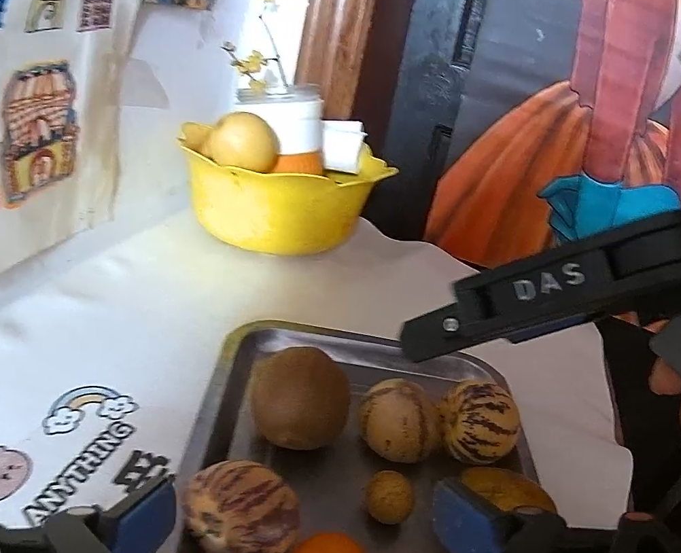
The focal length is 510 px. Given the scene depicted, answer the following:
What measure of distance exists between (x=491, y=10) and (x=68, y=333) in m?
0.718

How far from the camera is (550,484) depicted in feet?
0.964

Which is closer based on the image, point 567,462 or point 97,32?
point 567,462

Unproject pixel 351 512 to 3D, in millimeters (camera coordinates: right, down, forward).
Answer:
(7, 125, 248)

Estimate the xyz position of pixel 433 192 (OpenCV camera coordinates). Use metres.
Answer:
(0.154, -0.142, 0.823)

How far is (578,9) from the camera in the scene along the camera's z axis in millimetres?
642

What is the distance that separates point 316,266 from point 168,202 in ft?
0.603

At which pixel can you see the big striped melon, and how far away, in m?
[240, 514], 0.187 m

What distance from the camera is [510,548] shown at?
0.077m

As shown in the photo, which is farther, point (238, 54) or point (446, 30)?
point (446, 30)

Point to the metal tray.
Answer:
(425,367)

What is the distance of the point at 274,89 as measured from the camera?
449 millimetres

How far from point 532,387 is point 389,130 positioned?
526mm

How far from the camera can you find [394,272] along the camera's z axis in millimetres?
527

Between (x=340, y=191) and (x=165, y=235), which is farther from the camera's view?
(x=165, y=235)

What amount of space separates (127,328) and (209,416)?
0.124 meters

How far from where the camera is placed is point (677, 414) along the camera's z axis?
2.787 feet

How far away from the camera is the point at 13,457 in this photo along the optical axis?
22.1 centimetres

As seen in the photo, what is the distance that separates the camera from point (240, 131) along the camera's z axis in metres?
0.403
